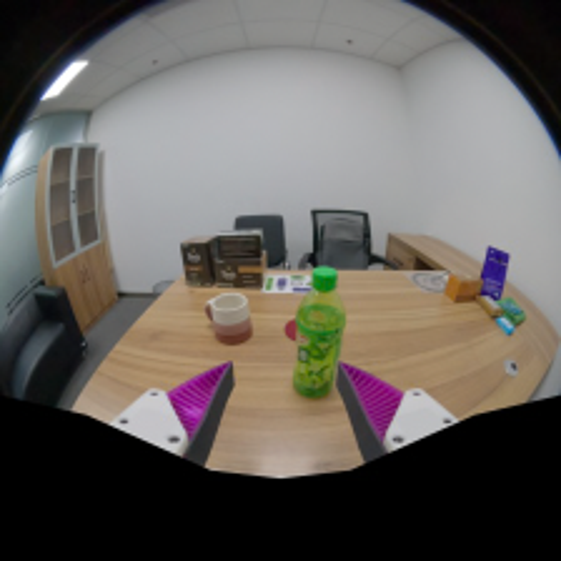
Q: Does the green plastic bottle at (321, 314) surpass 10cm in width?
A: no
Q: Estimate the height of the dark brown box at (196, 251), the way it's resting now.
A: about 15.1cm
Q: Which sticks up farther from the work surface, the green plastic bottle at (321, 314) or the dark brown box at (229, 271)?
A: the green plastic bottle
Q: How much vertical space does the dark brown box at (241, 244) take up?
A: about 17.0cm
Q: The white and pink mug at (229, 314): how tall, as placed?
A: about 8.2cm
